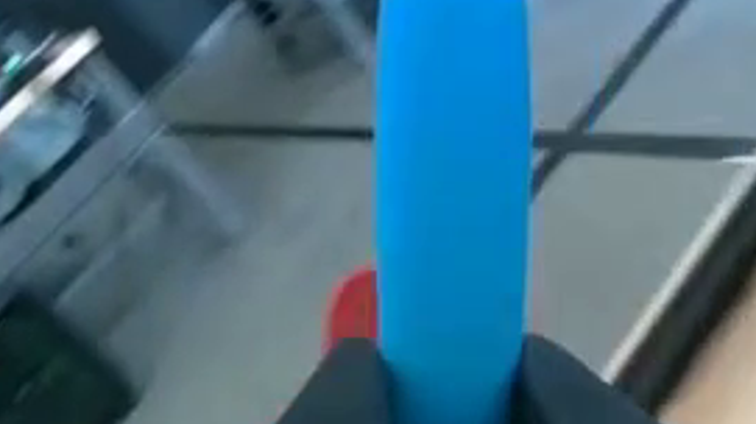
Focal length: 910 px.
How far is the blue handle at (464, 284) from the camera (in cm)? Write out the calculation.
Real span ≈ 1.5 cm
Edges: (378, 284), (525, 284)
Span in pixels = 525 − 378 = 147 px
Distance from the camera = focal length × real span / span in pixels = 910 × 1.5 / 147 = 9.3 cm
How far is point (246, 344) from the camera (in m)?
2.653
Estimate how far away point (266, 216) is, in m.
3.270
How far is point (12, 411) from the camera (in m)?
2.638
